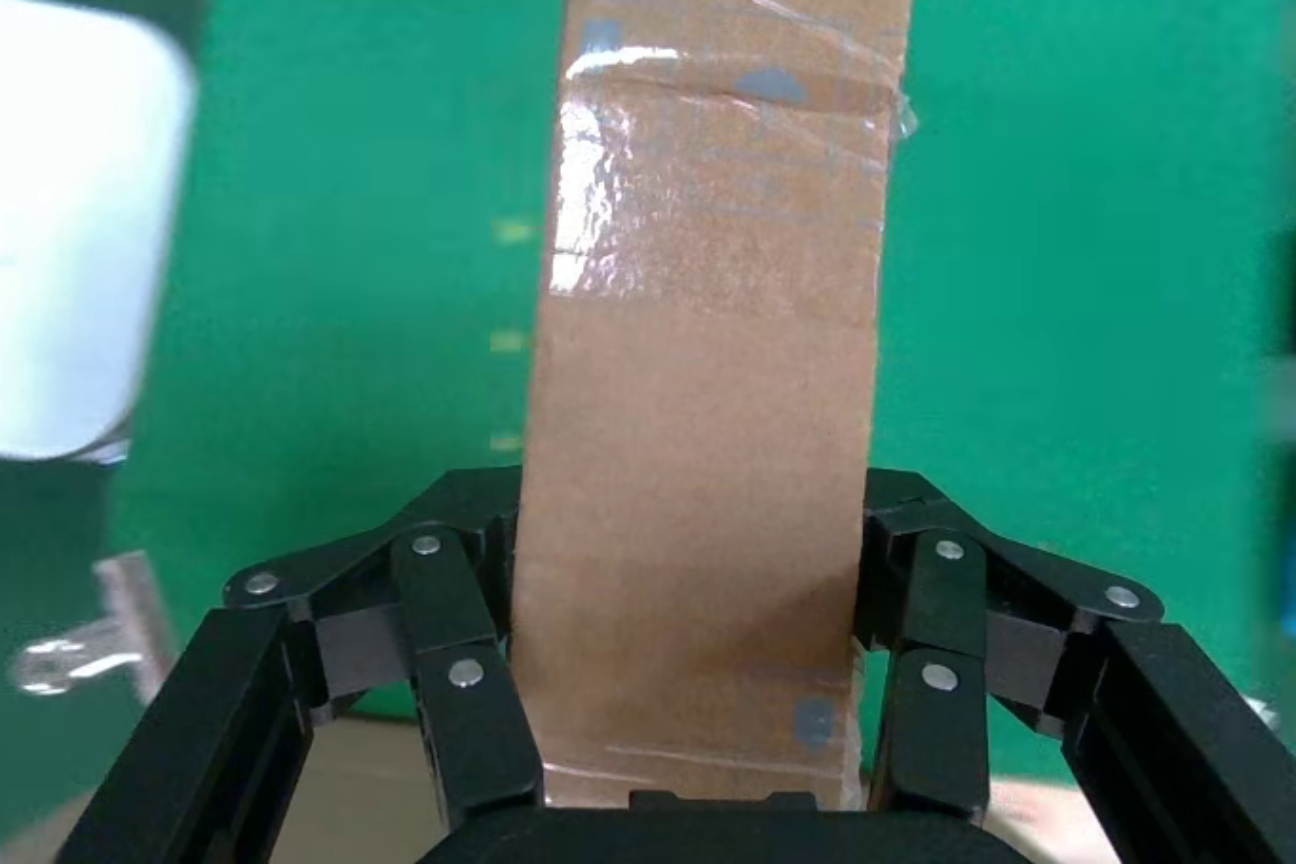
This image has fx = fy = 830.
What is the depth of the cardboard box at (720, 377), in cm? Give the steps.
Real span ≈ 4.9 cm
Endpoints: (535, 365), (871, 387)
Span in pixels = √((871 - 535)² + (387 - 365)²) = 337 px
Distance = focal length · real span / span in pixels = 830 · 4.9 / 337 = 12.1 cm
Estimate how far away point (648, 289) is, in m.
0.121
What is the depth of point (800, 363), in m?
0.122
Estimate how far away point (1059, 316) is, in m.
0.411
